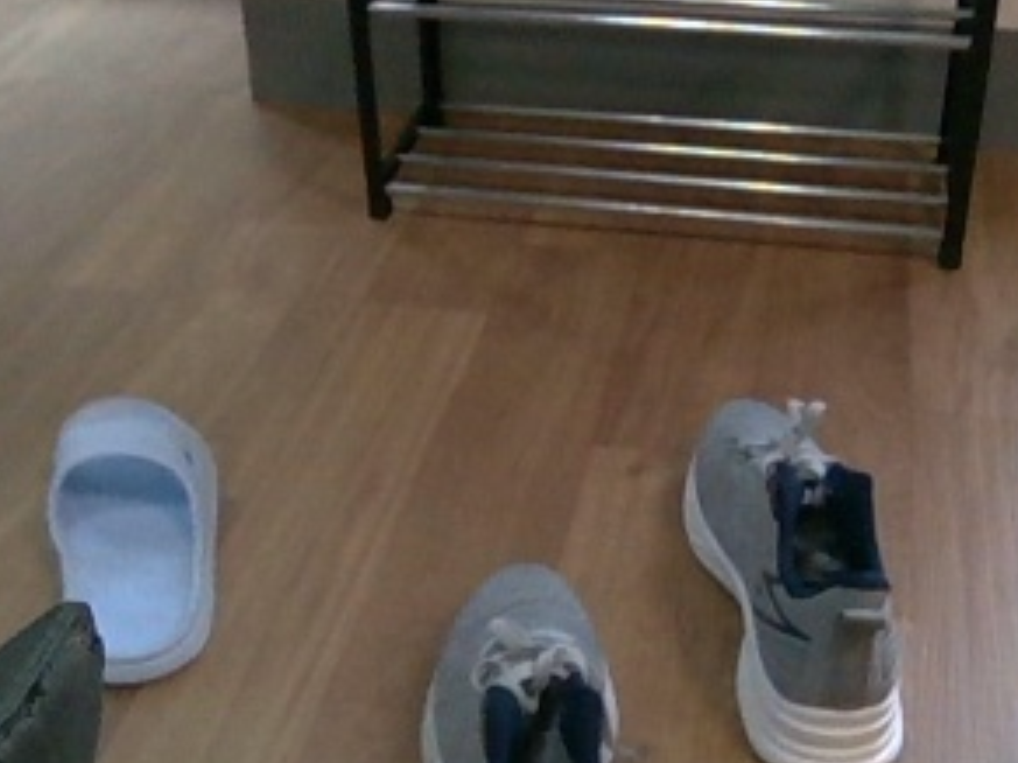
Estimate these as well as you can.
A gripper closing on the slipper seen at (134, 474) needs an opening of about 9.8 centimetres.
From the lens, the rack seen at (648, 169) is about 134.1 centimetres away.
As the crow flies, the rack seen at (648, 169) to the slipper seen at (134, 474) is 63.1 centimetres.
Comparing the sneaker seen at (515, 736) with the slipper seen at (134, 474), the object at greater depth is the slipper.
